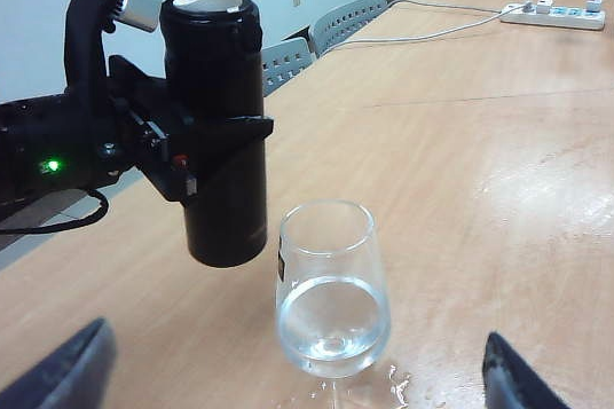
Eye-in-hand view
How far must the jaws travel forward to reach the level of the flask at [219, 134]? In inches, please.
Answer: 9.2
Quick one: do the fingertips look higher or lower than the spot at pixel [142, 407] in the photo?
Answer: higher
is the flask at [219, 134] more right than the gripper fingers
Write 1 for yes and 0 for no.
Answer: 0
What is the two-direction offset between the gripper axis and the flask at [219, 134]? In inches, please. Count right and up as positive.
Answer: (-3.1, -4.0)
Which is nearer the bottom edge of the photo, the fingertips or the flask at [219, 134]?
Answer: the fingertips
